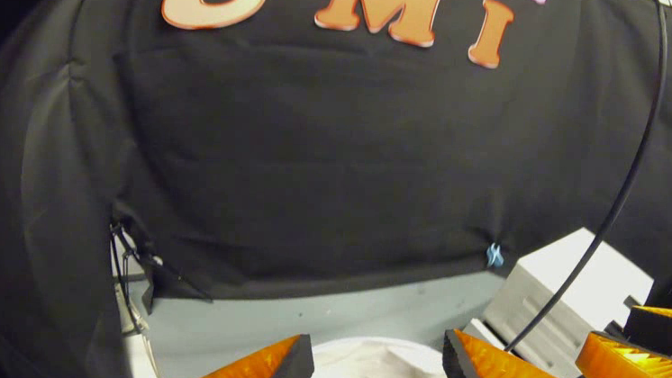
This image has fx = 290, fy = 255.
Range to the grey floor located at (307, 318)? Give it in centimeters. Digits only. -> 97.7
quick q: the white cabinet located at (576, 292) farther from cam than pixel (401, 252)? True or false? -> false
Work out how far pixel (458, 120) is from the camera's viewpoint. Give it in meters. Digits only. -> 0.802
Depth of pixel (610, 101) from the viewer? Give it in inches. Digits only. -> 26.7
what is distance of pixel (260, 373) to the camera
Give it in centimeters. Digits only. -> 10.2
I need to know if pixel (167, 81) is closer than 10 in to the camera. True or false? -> false
